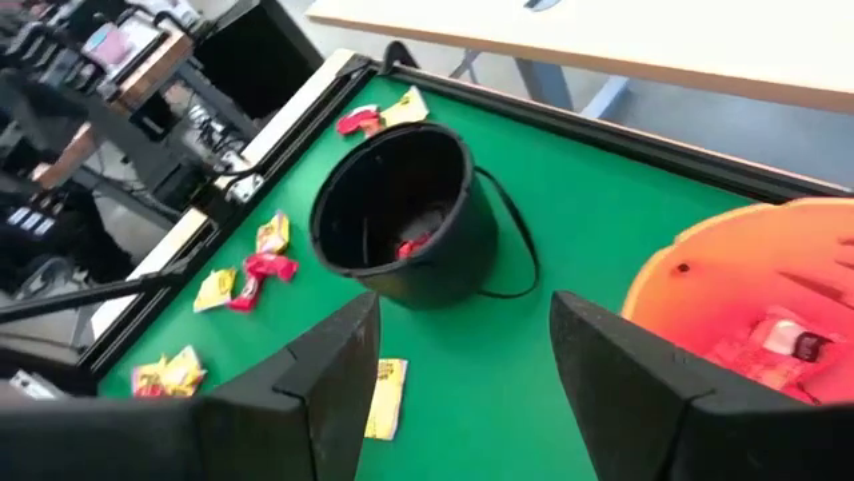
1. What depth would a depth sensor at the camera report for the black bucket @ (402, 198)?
51.4 centimeters
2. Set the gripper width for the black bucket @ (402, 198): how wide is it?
16.5 centimeters
